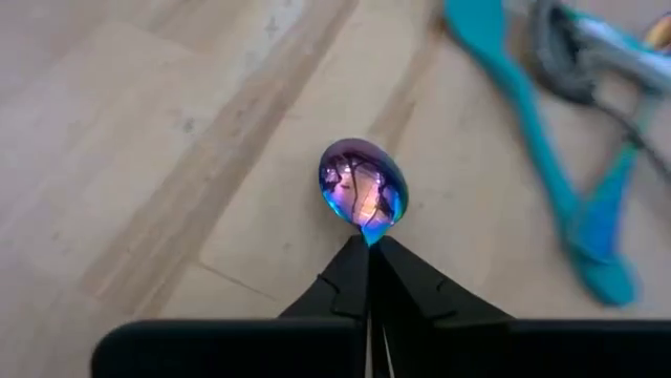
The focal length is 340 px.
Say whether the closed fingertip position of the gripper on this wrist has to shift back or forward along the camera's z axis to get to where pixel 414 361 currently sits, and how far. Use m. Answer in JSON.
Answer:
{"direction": "back", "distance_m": 0.043}

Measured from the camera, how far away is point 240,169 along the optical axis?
0.126m

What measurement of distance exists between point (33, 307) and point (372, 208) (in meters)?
0.103

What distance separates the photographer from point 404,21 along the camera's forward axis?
178 millimetres

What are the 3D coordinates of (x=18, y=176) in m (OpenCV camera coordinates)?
(-0.108, -0.005, 0.113)

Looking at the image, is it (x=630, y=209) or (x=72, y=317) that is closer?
(x=72, y=317)

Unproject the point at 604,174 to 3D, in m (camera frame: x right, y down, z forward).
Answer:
(0.118, -0.008, 0.149)

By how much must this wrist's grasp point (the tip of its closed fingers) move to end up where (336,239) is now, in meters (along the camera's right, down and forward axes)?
(-0.011, -0.002, 0.010)

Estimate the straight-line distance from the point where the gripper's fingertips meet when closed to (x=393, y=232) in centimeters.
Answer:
1.7

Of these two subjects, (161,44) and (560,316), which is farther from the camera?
(161,44)

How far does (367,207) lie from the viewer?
0.350ft

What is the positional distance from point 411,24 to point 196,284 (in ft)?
0.523

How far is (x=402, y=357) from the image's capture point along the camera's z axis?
75 millimetres

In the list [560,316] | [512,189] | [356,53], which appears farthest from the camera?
[356,53]

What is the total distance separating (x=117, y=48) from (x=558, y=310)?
0.201 metres

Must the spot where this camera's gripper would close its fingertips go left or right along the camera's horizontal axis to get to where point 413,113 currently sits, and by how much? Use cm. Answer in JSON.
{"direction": "right", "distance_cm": 2.2}

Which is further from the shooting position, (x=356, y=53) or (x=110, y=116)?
(x=356, y=53)

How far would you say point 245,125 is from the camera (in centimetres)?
13.5

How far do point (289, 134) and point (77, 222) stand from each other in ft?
0.255

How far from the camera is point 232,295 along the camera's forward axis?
10.6 centimetres

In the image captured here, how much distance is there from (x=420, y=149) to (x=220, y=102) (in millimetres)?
84

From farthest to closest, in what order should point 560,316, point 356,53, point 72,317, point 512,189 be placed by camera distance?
1. point 356,53
2. point 512,189
3. point 560,316
4. point 72,317

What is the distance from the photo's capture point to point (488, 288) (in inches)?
4.67

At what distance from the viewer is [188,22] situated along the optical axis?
6.12 inches

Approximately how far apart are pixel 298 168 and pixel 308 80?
0.045m

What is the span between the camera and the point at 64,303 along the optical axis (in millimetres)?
99

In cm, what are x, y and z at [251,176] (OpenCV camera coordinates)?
(-3.2, -0.6, 12.5)
